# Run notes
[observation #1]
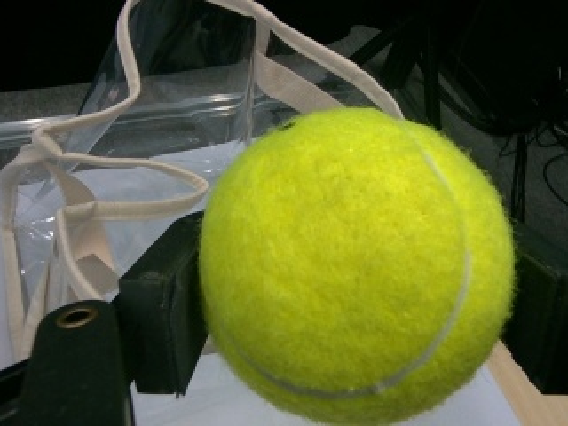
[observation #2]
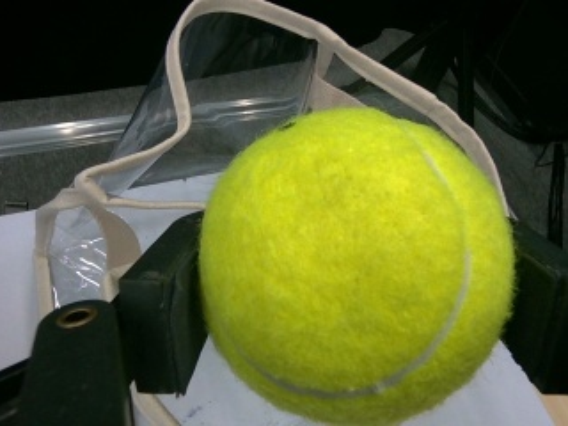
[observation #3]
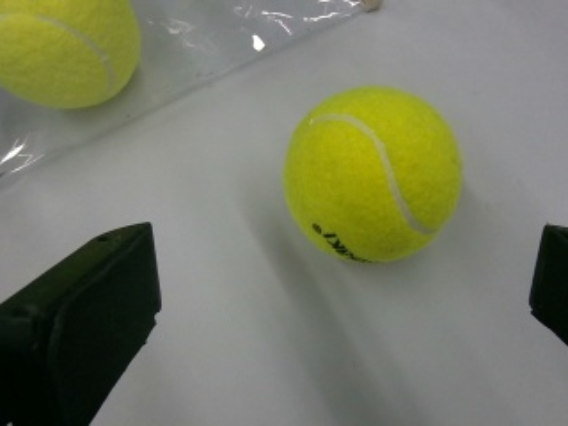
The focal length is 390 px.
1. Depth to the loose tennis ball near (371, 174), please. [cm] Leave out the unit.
11.7
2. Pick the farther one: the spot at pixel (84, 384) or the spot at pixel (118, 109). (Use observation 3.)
spot at pixel (118, 109)
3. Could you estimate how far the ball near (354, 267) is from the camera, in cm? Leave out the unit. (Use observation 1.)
6.2
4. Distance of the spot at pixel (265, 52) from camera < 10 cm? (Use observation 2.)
no
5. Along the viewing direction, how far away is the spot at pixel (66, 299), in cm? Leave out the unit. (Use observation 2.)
33.2
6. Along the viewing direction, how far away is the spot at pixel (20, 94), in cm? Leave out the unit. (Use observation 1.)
126.6
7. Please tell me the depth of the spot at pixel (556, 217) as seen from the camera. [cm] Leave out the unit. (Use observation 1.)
129.8
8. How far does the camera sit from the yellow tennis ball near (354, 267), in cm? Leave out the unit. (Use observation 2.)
6.3
